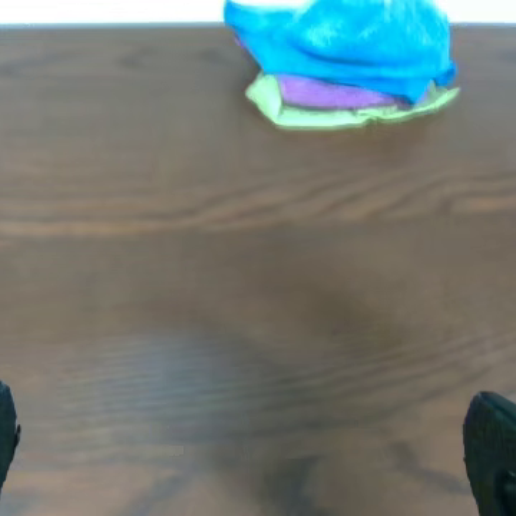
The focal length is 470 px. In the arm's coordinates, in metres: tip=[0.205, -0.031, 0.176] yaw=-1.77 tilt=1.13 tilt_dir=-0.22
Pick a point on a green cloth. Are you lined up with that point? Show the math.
Green cloth: pixel (290, 116)
Where the gripper would land if it went straight down: below the image
Offset right in the image ≈ 0.057 m
Offset up in the image ≈ 0.364 m
Image right, in the arm's axes = (cos(yaw), sin(yaw)) = (cos(-1.77), sin(-1.77)) = (-0.198, -0.980)
Image up, in the arm's axes = (-sin(yaw), cos(yaw)) = (0.980, -0.198)
Move = offset right × image right + offset up × image up = 0.057 × (-0.198, -0.980) + 0.364 × (0.980, -0.198) = (0.345, -0.128) m
Goal = tip + move = (0.205, -0.031) + (0.345, -0.128) = (0.550, -0.159) m
Distance to move = √(0.345² + (-0.128)²) = 0.368 m
Lined up (within 0.02 m)? 0.368 ≥ 0.02, so no
